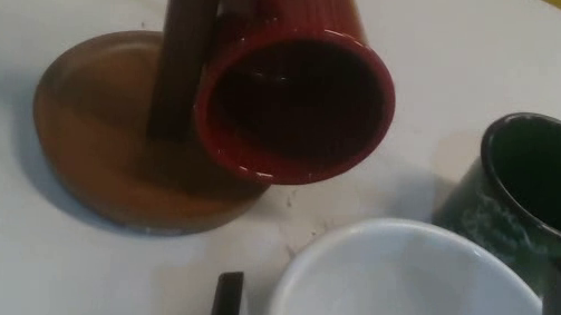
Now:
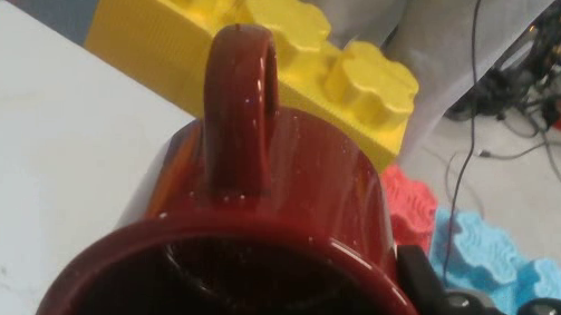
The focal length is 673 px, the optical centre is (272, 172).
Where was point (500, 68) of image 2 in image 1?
out of view
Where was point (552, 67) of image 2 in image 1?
out of view
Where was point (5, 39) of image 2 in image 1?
out of view
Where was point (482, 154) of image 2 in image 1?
out of view
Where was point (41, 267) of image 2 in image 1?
hidden
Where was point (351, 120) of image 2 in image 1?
out of view
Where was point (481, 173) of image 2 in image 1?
out of view
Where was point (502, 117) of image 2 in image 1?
out of view
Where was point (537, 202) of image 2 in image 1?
out of view
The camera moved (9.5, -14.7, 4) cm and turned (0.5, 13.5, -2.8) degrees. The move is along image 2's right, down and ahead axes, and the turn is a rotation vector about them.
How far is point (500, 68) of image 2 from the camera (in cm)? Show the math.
Match in image 1: out of view, so can't triangulate
Depth by eye ≈ 203.9 cm
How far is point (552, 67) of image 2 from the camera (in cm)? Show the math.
Match in image 1: out of view, so can't triangulate
Depth by eye ≈ 227.3 cm
